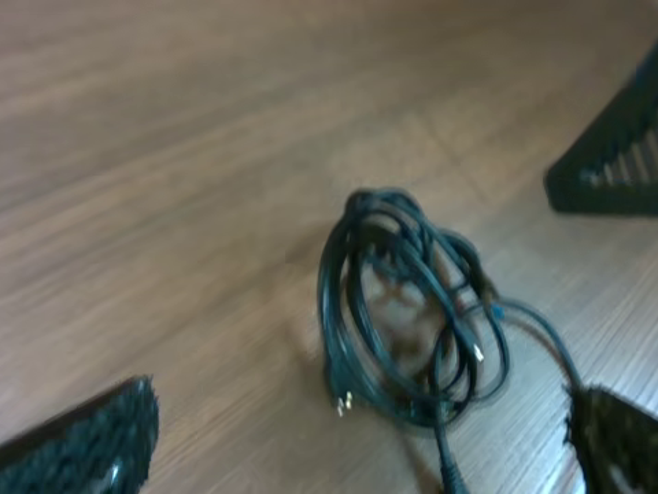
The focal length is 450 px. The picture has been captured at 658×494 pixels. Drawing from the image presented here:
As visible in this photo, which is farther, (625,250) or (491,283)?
(625,250)

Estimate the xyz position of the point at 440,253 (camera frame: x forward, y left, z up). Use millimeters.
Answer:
(294, -76, -4)

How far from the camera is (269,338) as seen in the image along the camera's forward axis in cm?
24.7

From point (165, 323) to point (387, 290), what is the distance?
5.00 inches

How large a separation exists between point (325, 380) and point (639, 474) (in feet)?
0.608

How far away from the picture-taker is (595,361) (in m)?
0.293

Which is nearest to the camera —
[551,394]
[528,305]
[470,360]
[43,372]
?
[43,372]

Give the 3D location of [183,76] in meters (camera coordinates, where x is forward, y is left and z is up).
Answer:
(0.304, 0.095, 0.113)

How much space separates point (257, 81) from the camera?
31.8 cm

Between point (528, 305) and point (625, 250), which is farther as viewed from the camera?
point (625, 250)

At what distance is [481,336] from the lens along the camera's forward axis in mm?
279

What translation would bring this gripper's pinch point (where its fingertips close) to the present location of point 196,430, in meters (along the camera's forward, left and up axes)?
(0.126, 0.072, -0.054)

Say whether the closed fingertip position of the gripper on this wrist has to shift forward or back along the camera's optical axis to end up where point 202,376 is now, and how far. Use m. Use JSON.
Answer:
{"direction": "forward", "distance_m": 0.136}

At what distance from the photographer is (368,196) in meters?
0.261

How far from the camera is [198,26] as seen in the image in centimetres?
32.4

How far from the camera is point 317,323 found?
257 millimetres

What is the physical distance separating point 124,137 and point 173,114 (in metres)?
0.033

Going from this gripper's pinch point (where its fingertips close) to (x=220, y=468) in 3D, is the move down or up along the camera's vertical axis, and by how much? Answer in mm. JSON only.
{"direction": "down", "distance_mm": 71}

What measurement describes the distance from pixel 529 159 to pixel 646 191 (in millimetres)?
263

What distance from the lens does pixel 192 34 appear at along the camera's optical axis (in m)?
0.320

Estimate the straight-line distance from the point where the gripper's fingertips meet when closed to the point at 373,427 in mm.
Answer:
160

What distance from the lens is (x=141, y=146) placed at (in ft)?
0.903

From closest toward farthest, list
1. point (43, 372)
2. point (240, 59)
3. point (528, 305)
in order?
point (43, 372) → point (528, 305) → point (240, 59)

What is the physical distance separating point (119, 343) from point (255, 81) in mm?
193

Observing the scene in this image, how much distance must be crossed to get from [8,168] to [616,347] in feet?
1.305

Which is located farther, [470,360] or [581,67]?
[581,67]

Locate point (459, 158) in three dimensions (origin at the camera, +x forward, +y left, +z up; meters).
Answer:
(0.338, -0.102, 0.069)
